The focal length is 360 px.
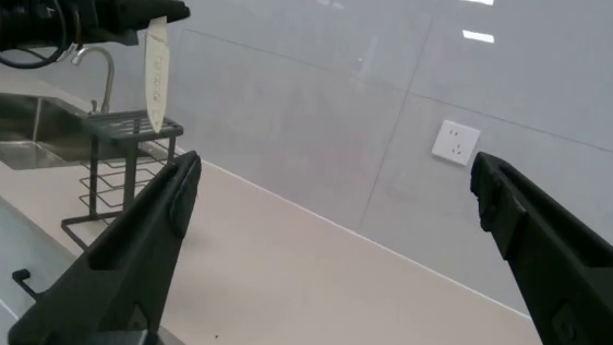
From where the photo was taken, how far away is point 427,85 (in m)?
0.858

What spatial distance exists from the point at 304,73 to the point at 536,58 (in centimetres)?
55.4

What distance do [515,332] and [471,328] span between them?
0.099 meters

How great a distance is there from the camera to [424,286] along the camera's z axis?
72.1cm

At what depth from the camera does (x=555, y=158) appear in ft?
2.495

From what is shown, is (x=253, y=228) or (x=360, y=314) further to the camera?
(x=253, y=228)

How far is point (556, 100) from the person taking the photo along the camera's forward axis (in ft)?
2.437

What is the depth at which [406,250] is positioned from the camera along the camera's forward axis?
3.048ft

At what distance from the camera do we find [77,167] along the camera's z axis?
31.81 inches

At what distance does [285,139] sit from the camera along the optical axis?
1.021 m

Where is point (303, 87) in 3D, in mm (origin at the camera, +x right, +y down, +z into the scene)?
(-7, -237, 996)

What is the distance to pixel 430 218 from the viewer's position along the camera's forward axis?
2.890 ft

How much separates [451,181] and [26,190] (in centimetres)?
89.8

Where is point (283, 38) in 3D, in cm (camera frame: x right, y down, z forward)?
(-6.6, -37.8, 100.3)

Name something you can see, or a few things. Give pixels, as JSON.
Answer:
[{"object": "knife", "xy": [155, 73]}, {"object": "rack", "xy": [120, 177]}]

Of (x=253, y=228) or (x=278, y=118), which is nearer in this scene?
(x=253, y=228)

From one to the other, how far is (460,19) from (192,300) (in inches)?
30.66
